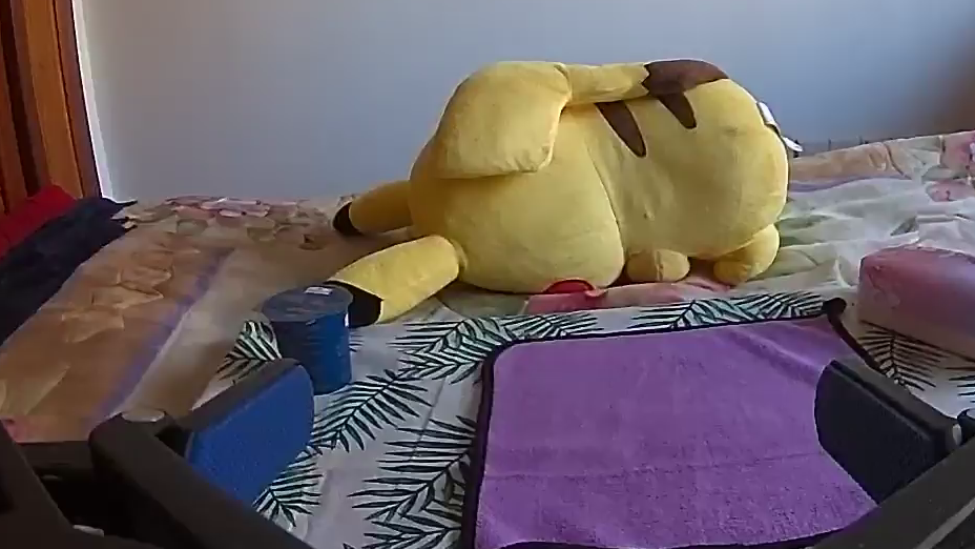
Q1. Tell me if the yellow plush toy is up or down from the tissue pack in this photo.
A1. up

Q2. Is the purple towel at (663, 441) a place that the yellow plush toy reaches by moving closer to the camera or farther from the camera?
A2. closer

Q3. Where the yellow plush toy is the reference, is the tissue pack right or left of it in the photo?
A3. right

